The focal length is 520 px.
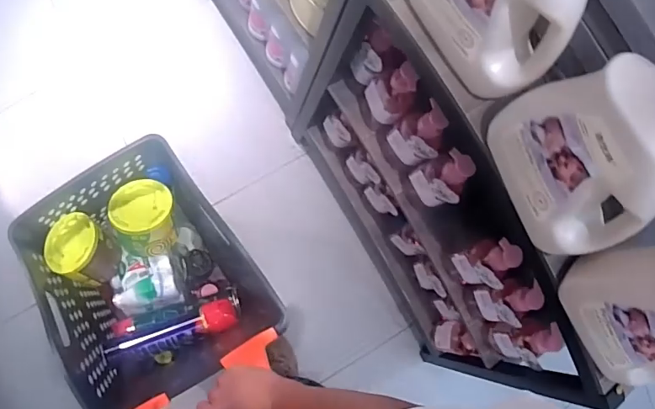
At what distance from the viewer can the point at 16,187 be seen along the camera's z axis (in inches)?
53.84

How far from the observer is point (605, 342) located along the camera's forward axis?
634 mm

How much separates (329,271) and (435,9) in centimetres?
94.9

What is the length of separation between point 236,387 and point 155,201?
0.551 meters

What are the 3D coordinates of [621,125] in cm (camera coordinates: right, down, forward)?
(30.2, -7.4, 46.3)

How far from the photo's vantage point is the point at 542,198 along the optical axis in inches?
25.06

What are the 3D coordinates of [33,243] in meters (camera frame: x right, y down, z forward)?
(-0.597, 0.085, 0.948)

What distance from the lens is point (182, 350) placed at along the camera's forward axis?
40.66 inches

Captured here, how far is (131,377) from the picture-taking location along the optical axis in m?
0.958

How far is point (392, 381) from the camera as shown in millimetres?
1490

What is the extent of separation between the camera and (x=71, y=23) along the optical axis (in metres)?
1.481

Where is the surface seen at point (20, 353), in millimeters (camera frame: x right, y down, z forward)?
(-865, 446, 1270)

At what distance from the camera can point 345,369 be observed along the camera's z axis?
1432 mm

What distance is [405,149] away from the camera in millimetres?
1015
